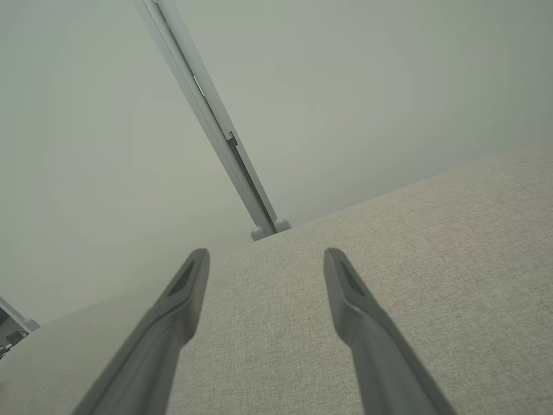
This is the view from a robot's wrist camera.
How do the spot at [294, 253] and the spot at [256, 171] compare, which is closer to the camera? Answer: spot at [294, 253]
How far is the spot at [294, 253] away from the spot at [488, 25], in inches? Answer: 24.1
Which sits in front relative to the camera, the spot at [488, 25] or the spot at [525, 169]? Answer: spot at [525, 169]
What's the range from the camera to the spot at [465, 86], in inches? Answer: 25.4
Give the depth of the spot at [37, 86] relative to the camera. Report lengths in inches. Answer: 25.6
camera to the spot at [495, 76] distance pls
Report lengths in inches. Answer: 25.0
